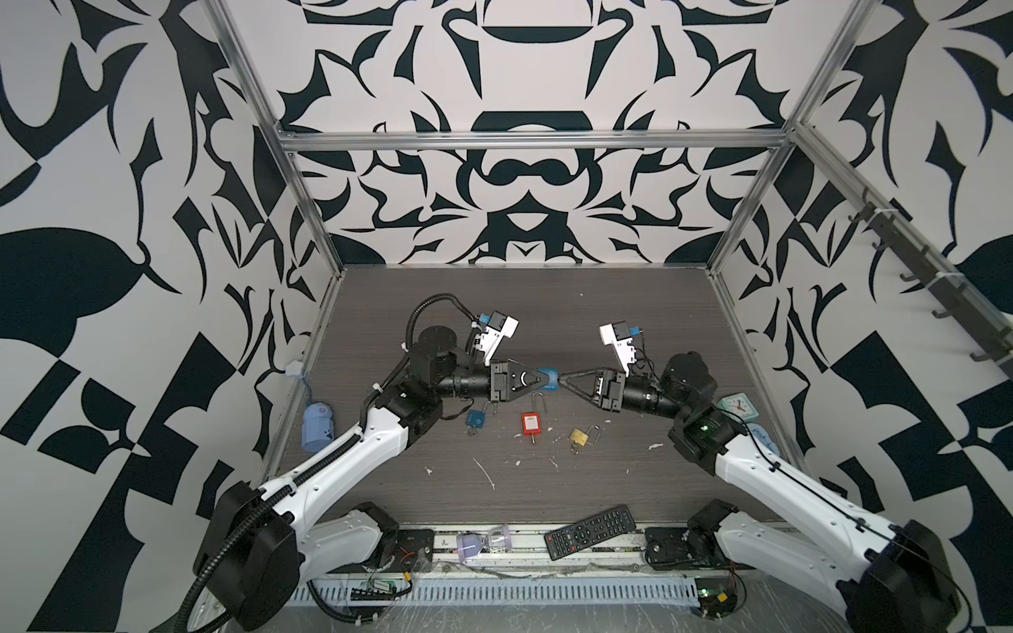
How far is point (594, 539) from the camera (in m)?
0.757
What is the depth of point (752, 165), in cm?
103.6
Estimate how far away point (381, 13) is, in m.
0.767
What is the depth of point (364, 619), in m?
0.682
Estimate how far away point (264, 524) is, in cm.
40.2
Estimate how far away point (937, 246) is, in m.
0.631
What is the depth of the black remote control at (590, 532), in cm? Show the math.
True span ~ 18.2 cm
Edge pixels: (546, 549), (634, 514)
Span in pixels = sqrt((634 - 546)**2 + (549 - 514)**2) = 95 px
Focal length ~ 400 px
Depth = focal length * true span / span in pixels = 400 * 18.2 / 95 = 76.6 cm
